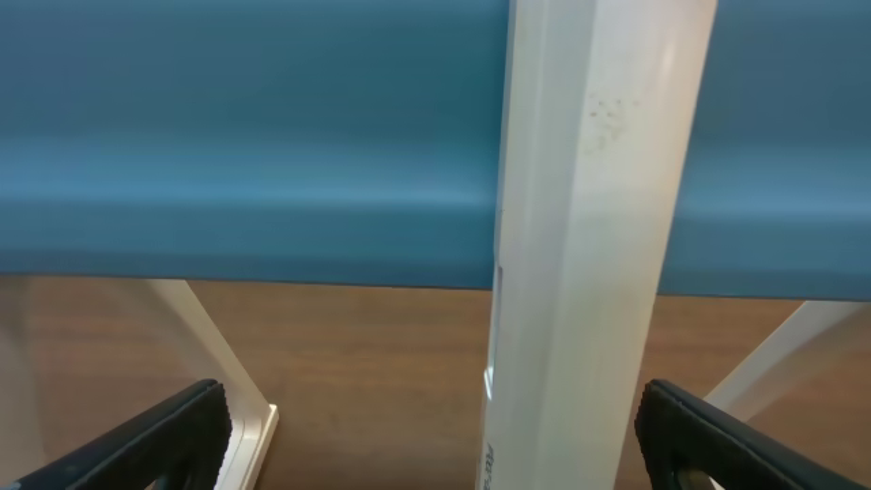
**Sideways distance, fingertips to the stand leg near (161, 300)?**
0.114 m to the left, roughly.

**Tool tip moves 0.04 m along its heading. Still short of the stand leg near (161, 300) afterwards? Write 1 for yes and 0 for no.**
1

